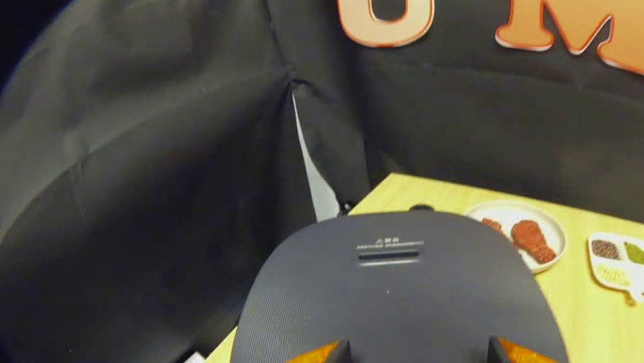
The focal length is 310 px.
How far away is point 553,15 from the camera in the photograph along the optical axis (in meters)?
0.37

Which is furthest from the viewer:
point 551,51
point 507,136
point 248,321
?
point 507,136

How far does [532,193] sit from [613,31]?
48.5 cm

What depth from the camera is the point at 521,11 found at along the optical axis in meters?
0.41

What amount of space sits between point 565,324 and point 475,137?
0.52 m

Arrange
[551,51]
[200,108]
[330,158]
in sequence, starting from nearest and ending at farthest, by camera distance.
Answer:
[551,51]
[200,108]
[330,158]

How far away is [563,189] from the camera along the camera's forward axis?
0.52 m

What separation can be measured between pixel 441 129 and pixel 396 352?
0.66 metres

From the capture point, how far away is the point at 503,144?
1.948 ft

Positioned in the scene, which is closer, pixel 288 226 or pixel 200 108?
pixel 200 108

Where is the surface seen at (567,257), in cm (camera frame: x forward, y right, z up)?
(36.4, 40.8, -13.9)

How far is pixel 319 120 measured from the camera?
1.01 meters

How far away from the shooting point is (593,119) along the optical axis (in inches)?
16.03

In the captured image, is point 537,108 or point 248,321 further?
point 537,108

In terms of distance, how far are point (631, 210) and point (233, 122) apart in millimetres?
1048

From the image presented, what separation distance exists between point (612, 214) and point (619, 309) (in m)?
0.34

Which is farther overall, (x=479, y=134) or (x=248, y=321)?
(x=479, y=134)

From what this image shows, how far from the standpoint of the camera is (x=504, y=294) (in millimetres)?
159

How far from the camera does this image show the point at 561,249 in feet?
1.23

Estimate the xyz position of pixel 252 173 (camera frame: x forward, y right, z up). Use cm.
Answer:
(91.8, -21.7, 3.0)

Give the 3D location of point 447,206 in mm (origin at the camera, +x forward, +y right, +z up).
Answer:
(608, 271, -60)

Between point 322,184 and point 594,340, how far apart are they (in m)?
1.03

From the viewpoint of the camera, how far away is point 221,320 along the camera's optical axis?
889 mm
